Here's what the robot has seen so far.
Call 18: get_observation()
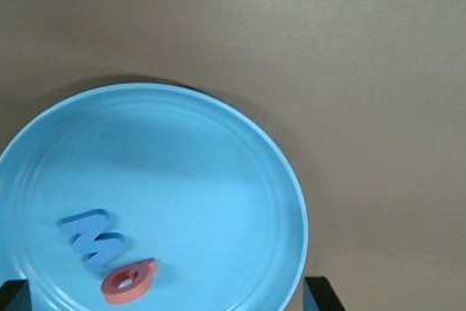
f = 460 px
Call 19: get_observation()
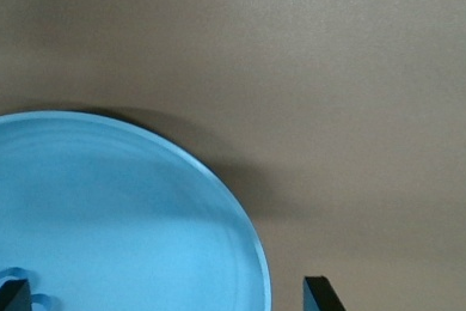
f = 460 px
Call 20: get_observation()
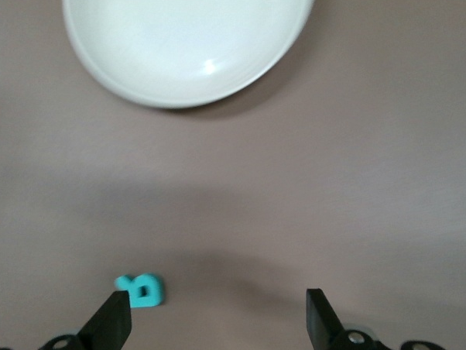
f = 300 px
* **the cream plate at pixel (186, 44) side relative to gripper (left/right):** left
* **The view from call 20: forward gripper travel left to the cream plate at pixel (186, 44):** 107 millimetres
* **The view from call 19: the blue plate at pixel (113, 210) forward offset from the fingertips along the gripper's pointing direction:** 67 millimetres
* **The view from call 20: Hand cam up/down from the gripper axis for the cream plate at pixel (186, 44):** up
